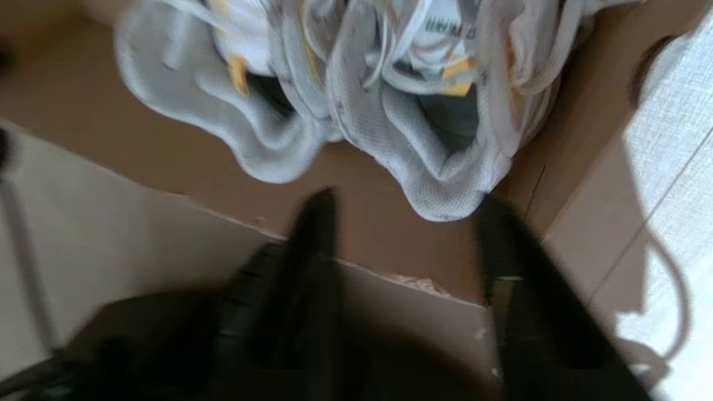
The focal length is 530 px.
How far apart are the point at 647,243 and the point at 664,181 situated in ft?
0.18

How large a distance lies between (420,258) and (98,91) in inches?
9.05

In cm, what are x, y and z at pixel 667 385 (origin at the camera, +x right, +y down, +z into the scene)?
(27.6, 16.5, 46.2)

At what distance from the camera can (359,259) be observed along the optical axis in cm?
29.9

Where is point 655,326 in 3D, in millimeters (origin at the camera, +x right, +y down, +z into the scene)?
(242, 102, 424)

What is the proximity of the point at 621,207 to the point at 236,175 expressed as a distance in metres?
0.26

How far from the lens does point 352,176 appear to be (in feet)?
1.11

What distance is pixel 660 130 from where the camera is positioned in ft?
1.07

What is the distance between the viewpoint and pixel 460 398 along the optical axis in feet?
1.49

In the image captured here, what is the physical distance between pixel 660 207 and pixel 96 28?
1.328ft

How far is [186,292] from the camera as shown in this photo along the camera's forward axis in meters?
0.55

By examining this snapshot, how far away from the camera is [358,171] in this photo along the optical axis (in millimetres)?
342

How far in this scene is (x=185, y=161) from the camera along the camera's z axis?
32.4cm

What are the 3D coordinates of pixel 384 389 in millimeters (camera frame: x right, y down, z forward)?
(23, 153, 425)

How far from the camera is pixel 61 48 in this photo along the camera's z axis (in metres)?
0.36

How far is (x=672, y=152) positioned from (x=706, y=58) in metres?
0.06

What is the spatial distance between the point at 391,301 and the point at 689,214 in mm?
243

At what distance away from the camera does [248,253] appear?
1.615 feet
